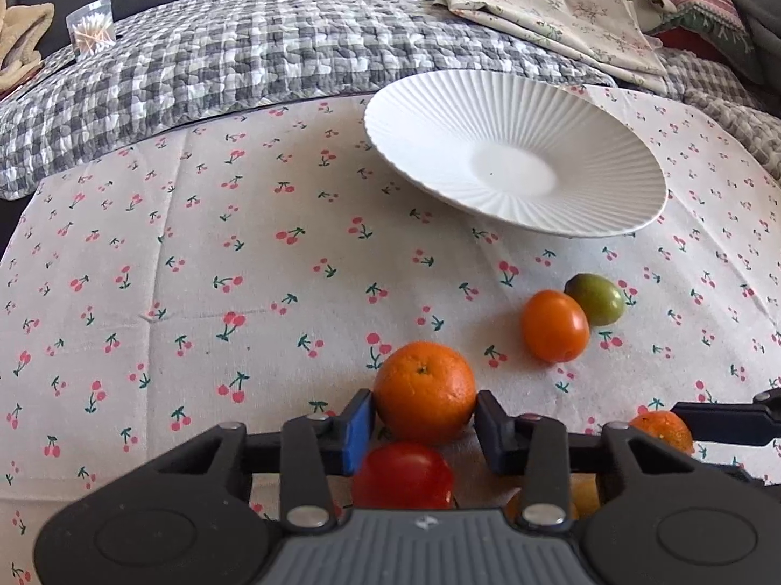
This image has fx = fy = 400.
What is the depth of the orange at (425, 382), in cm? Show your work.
Actual size ≈ 3.9 cm
Opposite edges: (415, 441), (433, 343)
Size in pixels = √((433 - 415)² + (441 - 343)²) = 100 px
Distance = focal length · actual size / size in pixels = 400 · 3.9 / 100 = 15.6 cm
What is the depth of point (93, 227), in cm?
21.9
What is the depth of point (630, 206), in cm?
22.5
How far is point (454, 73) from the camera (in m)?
0.302
